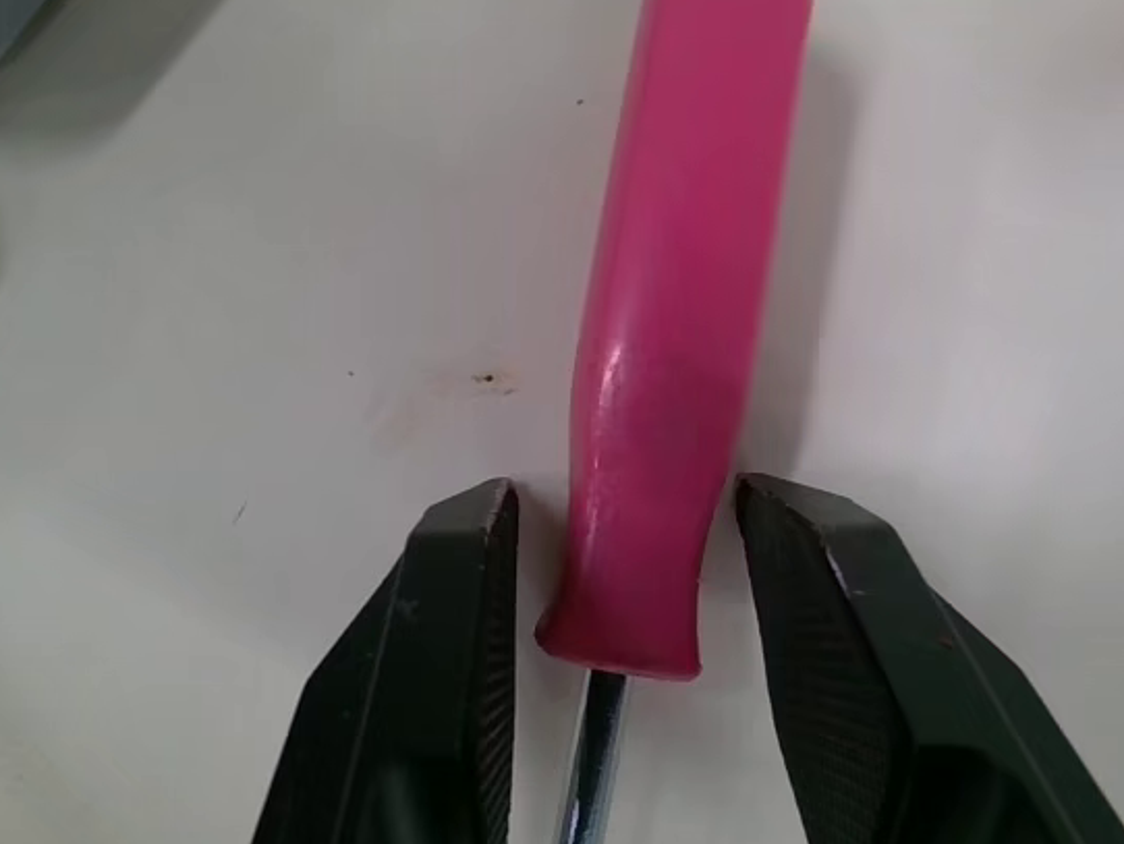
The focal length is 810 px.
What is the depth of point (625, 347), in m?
0.088
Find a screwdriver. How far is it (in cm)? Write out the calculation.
Pixel: (689, 293)
Edge pixels: (572, 423), (732, 450)
Apparent span = √((732 - 572)² + (450 - 423)²) = 162 px
Actual span ≈ 1.9 cm
Distance from the camera = focal length · actual span / apparent span = 810 · 1.9 / 162 = 9.5 cm
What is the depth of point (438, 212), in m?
0.100
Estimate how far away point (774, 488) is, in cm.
9.2
